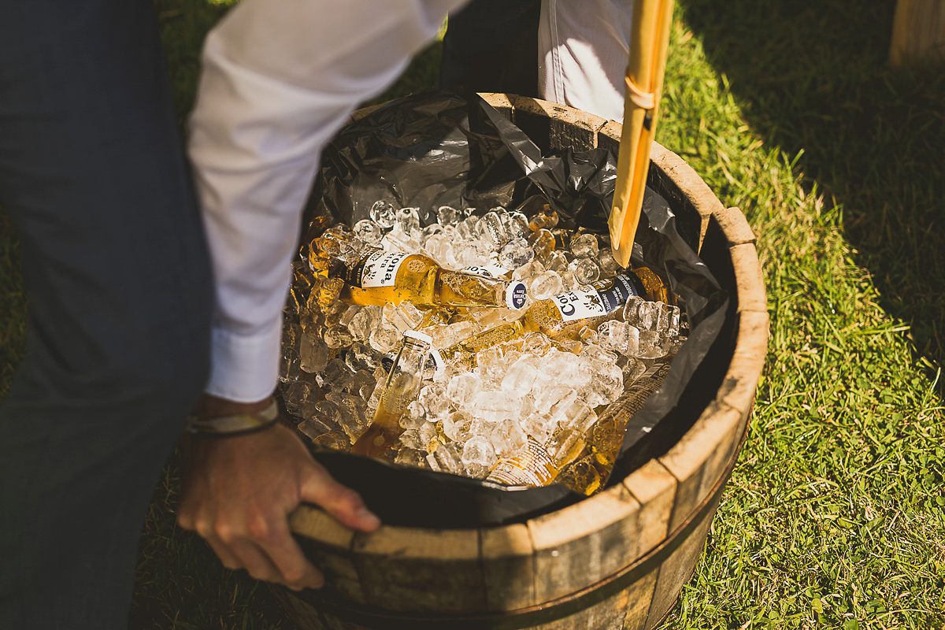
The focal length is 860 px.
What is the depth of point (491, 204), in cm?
94.0
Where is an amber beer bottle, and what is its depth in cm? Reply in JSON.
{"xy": [570, 311], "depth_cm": 78.8}
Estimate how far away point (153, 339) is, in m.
0.503
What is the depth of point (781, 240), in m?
1.124
